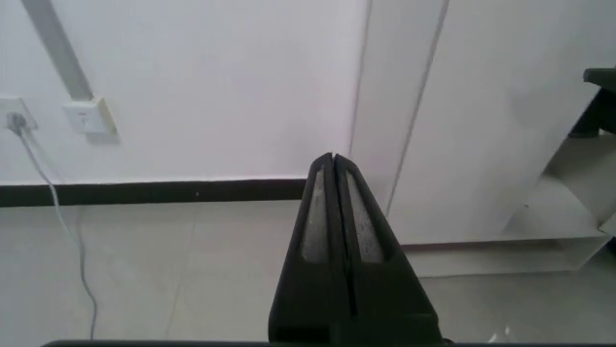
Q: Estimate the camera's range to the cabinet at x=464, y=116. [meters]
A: ~0.378 meters
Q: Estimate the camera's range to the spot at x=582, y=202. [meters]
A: ~0.582 meters
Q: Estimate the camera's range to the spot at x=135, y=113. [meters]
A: ~0.571 meters
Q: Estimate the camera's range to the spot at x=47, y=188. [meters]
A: ~0.637 meters
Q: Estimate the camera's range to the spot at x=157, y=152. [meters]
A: ~0.622 meters
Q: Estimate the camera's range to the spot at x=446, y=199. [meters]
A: ~0.475 meters
